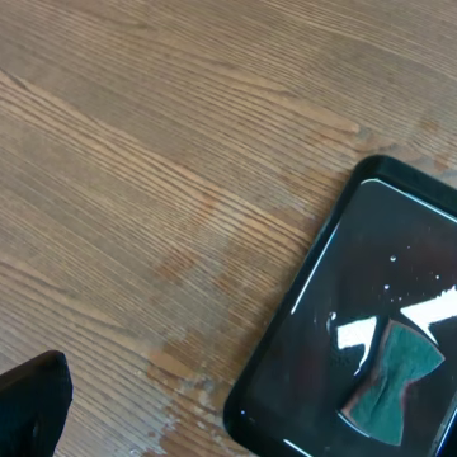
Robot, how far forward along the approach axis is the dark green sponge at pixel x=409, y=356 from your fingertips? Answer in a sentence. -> Looking down the gripper's axis, the fingertips are behind the dark green sponge at pixel x=409, y=356 by 206 mm.
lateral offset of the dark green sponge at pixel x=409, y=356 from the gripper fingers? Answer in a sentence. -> The left/right displacement of the dark green sponge at pixel x=409, y=356 relative to the tool tip is 123 mm to the right.
